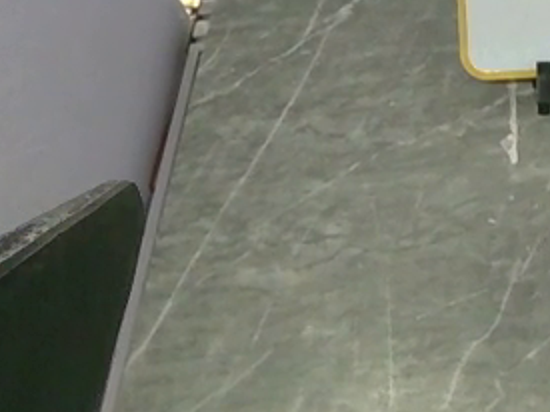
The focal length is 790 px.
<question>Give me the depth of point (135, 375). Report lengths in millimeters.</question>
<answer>About 578 mm.</answer>
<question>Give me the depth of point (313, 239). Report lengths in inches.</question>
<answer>About 23.1 in.</answer>
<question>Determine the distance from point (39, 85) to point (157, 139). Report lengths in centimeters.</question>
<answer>About 16.6 cm.</answer>
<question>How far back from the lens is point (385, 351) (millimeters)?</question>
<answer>About 525 mm.</answer>
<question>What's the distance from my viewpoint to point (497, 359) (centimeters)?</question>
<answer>About 49.7 cm.</answer>
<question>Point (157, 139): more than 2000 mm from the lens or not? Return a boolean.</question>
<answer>False</answer>
